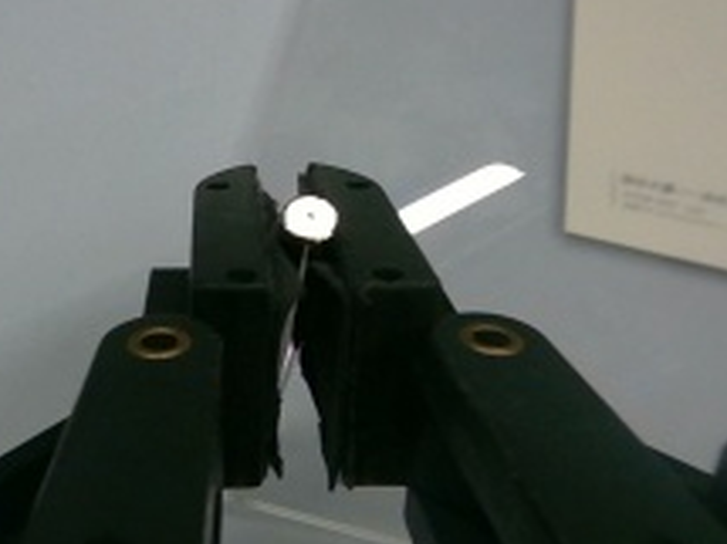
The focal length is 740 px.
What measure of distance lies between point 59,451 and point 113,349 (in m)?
0.01

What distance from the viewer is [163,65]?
6.81 inches

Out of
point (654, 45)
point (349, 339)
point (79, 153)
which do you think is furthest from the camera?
point (654, 45)

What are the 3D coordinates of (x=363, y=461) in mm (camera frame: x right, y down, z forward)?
(0, 23, 90)

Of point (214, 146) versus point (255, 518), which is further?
point (214, 146)

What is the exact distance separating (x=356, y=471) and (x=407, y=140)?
101 millimetres

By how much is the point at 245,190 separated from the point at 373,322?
31 mm

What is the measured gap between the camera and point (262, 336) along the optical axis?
8.3 centimetres

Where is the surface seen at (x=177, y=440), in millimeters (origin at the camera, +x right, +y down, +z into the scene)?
(-16, 15, 62)

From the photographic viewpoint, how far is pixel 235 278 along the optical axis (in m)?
0.08

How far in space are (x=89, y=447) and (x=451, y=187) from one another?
122 mm

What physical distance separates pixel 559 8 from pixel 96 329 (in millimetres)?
149

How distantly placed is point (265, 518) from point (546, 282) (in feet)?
0.25

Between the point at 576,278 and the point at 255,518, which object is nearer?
the point at 255,518

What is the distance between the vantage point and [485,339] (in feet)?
0.27

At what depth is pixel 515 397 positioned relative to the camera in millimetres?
73

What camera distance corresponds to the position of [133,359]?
72 mm

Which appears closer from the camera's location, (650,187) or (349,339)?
(349,339)

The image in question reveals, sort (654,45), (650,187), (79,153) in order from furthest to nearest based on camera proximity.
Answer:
1. (654,45)
2. (650,187)
3. (79,153)

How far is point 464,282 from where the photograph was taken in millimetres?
157

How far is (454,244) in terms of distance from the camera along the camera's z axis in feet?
0.53

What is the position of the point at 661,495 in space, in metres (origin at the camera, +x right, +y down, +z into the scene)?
(0.023, 0.018, 0.063)

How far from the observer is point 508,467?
0.213 ft
